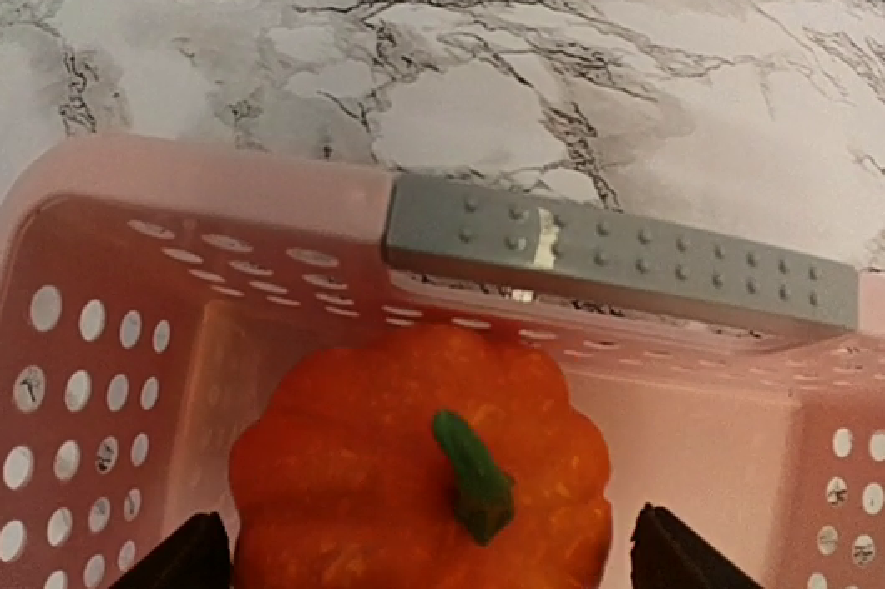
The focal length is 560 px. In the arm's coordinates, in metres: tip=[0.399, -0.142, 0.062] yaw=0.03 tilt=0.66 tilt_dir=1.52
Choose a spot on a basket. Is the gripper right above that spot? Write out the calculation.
Basket: at (134, 246)
Spot straight below the gripper: (430, 546)
Offset right in the picture: about -0.057 m
Offset up in the picture: about 0.056 m
Picture right, in the arm's axes = (cos(yaw), sin(yaw)) = (cos(0.03), sin(0.03)) = (1.000, 0.030)
Picture up, in the arm's axes = (-sin(yaw), cos(yaw)) = (-0.030, 1.000)
Move = offset right * picture right + offset up * picture up = -0.057 * (1.000, 0.030) + 0.056 * (-0.030, 1.000) = (-0.059, 0.054) m
Target = tip + move = (0.399, -0.142) + (-0.059, 0.054) = (0.340, -0.088) m
Distance to move = sqrt((-0.059)^2 + 0.054^2) = 0.080 m
Lined up (within 0.02 m)? 0.080 >= 0.02, so no
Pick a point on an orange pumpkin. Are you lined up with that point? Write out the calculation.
Orange pumpkin: at (404, 521)
Spot straight below the gripper: (430, 546)
Offset right in the picture: about -0.005 m
Offset up in the picture: about 0.008 m
Picture right, in the arm's axes = (cos(yaw), sin(yaw)) = (cos(0.03), sin(0.03)) = (1.000, 0.030)
Picture up, in the arm's axes = (-sin(yaw), cos(yaw)) = (-0.030, 1.000)
Move = offset right * picture right + offset up * picture up = -0.005 * (1.000, 0.030) + 0.008 * (-0.030, 1.000) = (-0.005, 0.008) m
Target = tip + move = (0.399, -0.142) + (-0.005, 0.008) = (0.394, -0.134) m
Distance to move = sqrt((-0.005)^2 + 0.008^2) = 0.009 m
Lined up (within 0.02 m)? 0.009 < 0.02, so yes
